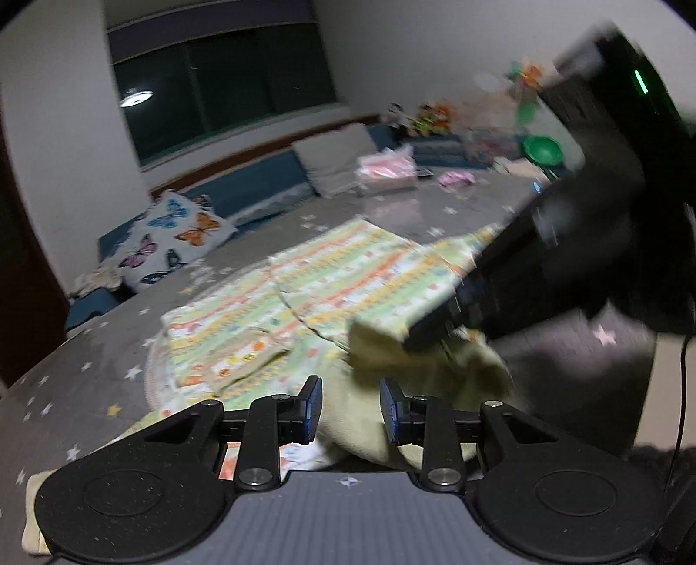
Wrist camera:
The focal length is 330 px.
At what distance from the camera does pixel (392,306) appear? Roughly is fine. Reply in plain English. Measured from the camera, pixel (392,306) is 0.3 metres away.
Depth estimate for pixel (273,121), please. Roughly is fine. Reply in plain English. The camera sees pixel (273,121) at a depth of 2.4 metres.
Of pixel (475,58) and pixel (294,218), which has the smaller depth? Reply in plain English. Of pixel (475,58) and pixel (294,218), the lower depth value goes to pixel (294,218).
